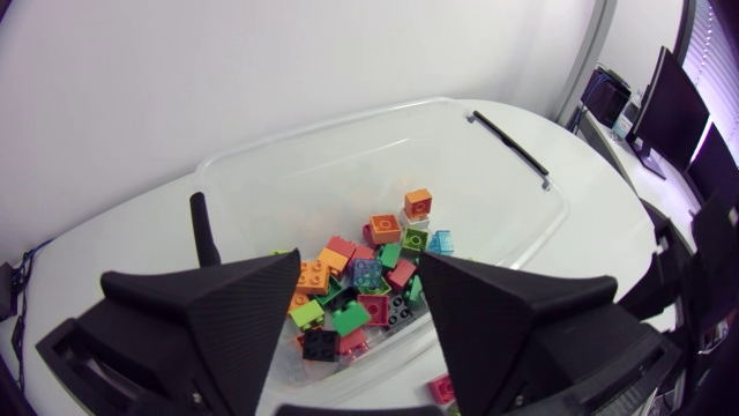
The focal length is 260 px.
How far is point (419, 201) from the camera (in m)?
0.34
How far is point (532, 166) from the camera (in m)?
0.21
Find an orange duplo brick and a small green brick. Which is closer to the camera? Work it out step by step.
Orange duplo brick: pixel (314, 269), depth ~ 27.0 cm
Small green brick: pixel (388, 255), depth ~ 29.9 cm
Comparison: 27.0 < 29.9
Closer: orange duplo brick
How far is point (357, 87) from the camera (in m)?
0.50
